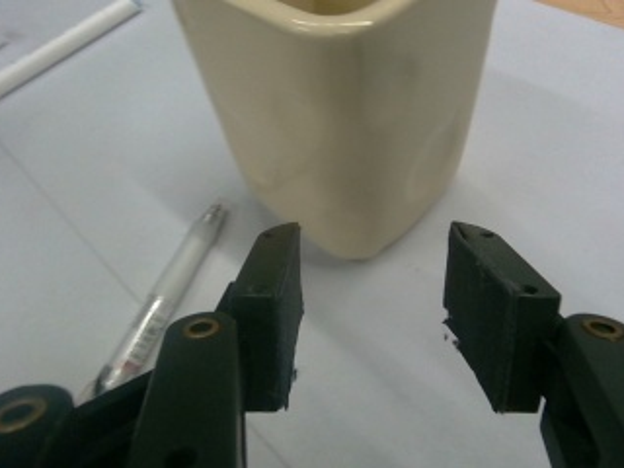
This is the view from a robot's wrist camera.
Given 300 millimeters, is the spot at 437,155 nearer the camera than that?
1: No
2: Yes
2
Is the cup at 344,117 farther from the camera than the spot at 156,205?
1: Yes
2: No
2
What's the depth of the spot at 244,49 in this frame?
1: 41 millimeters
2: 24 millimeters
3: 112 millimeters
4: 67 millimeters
3
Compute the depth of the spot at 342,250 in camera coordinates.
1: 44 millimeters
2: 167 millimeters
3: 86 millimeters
2
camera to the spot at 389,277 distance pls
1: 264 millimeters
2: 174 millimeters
2
